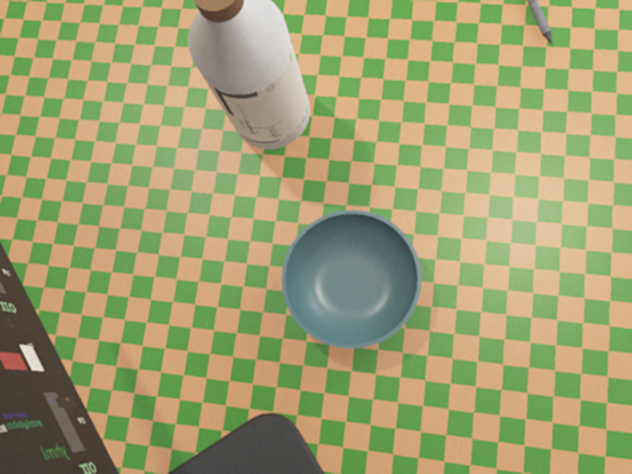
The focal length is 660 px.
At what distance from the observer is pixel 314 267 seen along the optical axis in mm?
537

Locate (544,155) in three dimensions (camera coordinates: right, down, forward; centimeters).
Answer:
(18.6, -6.6, 54.2)

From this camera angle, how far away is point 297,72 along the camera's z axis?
50.2 centimetres

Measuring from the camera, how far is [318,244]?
1.756 ft

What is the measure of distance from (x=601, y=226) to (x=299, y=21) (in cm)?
31.1

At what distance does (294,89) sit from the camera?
0.504 meters

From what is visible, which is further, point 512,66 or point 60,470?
point 512,66

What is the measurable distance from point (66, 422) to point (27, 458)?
5.6cm

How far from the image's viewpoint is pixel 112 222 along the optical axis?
22.57 inches

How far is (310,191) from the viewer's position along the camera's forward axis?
559 mm

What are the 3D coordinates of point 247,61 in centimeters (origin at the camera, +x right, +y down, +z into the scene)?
(-4.5, -11.5, 43.7)

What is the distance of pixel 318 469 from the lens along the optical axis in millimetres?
499

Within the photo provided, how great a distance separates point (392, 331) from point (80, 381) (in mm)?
260

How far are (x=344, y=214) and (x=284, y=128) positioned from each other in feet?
0.285

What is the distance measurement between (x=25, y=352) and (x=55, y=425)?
46mm

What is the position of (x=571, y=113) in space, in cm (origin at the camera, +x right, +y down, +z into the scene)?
(21.0, -10.2, 54.7)

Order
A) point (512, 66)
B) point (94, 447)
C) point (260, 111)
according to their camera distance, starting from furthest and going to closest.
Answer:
point (512, 66) → point (260, 111) → point (94, 447)

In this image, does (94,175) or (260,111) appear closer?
(260,111)

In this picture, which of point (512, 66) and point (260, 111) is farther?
point (512, 66)

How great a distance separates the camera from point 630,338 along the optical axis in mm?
503

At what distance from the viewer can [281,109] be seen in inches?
19.95

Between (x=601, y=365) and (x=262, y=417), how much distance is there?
0.855ft

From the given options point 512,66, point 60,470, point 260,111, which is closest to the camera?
point 60,470
